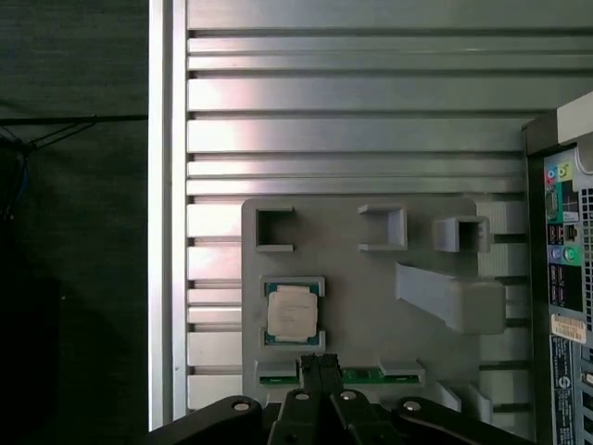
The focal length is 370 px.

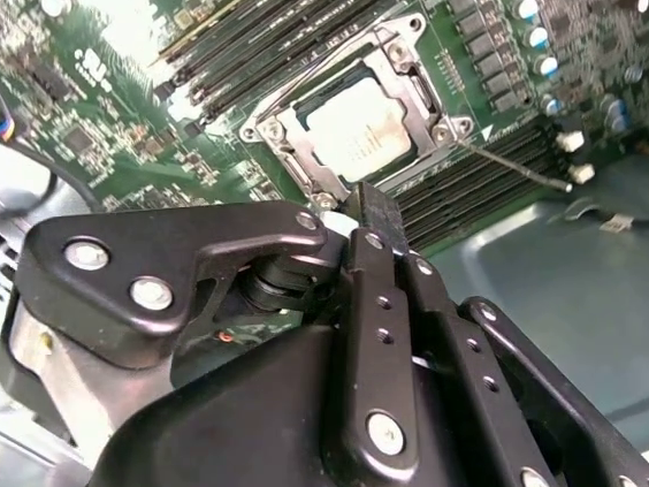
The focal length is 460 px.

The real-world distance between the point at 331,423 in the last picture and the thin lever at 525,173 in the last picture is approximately 218 mm.
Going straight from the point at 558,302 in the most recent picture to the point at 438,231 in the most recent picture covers 78 mm.
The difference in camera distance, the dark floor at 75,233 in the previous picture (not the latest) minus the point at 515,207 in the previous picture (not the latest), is 832 mm.
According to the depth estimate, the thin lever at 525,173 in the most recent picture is 243 mm from the camera.
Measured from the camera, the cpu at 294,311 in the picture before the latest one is 320 mm away.
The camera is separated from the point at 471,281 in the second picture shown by 243 mm.
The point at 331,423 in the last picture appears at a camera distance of 65 mm.
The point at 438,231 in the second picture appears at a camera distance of 262 mm.
